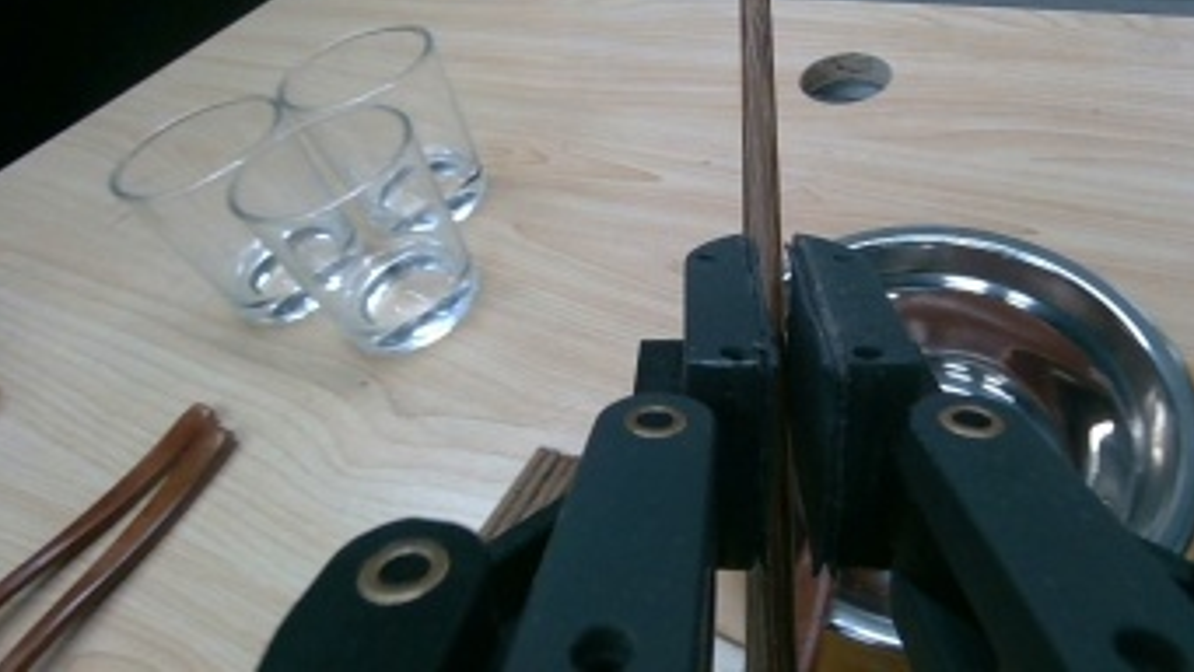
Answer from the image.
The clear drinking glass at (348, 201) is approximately 6.3 centimeters in width.
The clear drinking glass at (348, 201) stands 8.3 centimeters high.
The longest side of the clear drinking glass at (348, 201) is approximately 10.7 centimeters.
